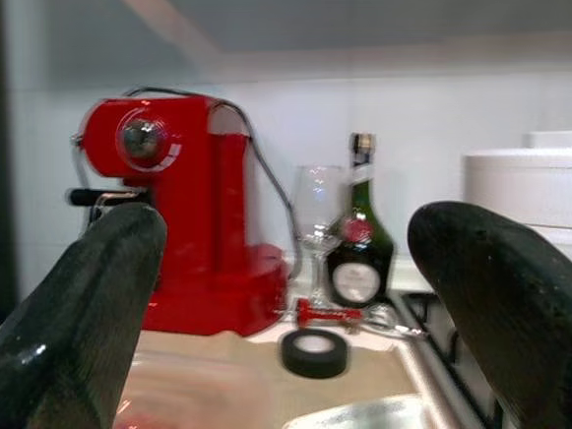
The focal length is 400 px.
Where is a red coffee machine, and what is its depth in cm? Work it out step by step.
Pixel: (177, 151)
Opposite edges: (141, 98), (206, 334)
Span in pixels = √((206 - 141)² + (334 - 98)²) = 245 px
True span ≈ 28.3 cm
Distance from the camera = focal length × true span / span in pixels = 400 × 28.3 / 245 = 46.2 cm
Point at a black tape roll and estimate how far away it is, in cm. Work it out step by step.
Pixel: (311, 352)
Opposite edges: (281, 353), (348, 353)
Span in pixels = 348 - 281 = 67 px
True span ≈ 6.6 cm
Distance from the camera = focal length × true span / span in pixels = 400 × 6.6 / 67 = 39.4 cm
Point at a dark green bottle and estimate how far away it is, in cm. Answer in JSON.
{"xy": [359, 264], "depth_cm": 51.6}
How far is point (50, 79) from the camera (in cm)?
76.8
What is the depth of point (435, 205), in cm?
9.4
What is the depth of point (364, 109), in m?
0.62
